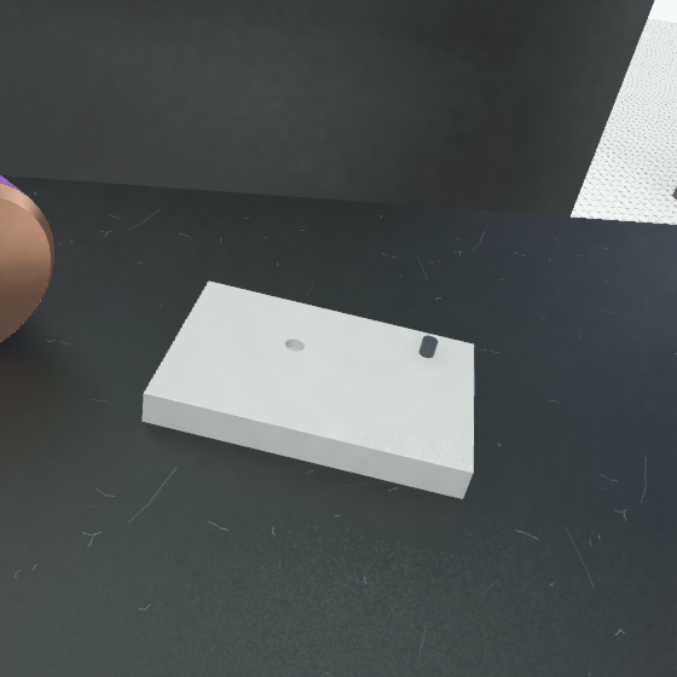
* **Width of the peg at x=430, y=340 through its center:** 0.007 meters
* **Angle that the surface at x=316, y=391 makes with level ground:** 0°
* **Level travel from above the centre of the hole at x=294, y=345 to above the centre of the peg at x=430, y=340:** 0.057 meters
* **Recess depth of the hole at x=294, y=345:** 0.004 meters
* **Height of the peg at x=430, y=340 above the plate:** 0.007 meters
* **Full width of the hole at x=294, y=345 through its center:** 0.008 meters
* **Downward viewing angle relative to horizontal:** 35°
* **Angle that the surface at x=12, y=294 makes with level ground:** 90°
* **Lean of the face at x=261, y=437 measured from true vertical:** 0°
